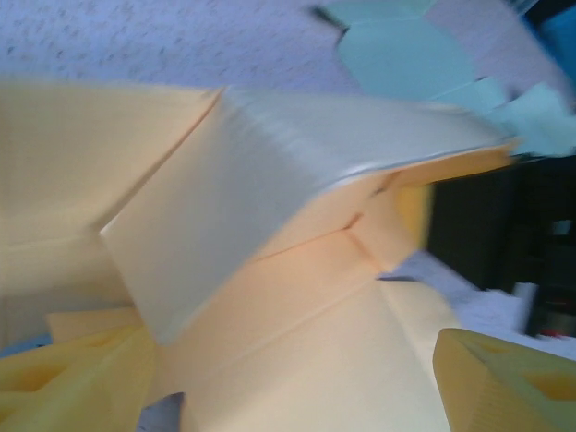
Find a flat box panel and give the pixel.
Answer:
(298, 362)

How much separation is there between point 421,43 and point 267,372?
391mm

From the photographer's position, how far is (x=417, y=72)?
373mm

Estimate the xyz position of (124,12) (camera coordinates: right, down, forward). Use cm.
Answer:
(-11.5, -14.3, 25.0)

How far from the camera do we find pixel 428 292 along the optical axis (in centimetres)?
24.8

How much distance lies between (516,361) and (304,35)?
31.9 centimetres

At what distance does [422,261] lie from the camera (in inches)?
10.17

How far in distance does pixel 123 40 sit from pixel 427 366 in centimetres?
29.0

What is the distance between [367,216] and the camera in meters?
0.23

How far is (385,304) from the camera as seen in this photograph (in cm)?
22.8

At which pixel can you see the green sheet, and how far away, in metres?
[400,58], 0.372 metres

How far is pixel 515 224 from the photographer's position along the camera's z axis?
156 mm

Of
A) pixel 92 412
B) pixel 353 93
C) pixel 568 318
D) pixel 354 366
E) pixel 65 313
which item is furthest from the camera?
pixel 353 93

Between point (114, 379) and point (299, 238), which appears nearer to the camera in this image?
point (114, 379)

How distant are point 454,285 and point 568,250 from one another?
0.14 meters

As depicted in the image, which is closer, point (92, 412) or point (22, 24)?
point (92, 412)

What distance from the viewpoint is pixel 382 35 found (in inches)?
14.90

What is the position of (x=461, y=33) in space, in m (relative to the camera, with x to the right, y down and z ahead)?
(0.228, -0.240, 0.467)

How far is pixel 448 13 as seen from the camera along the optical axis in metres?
0.48
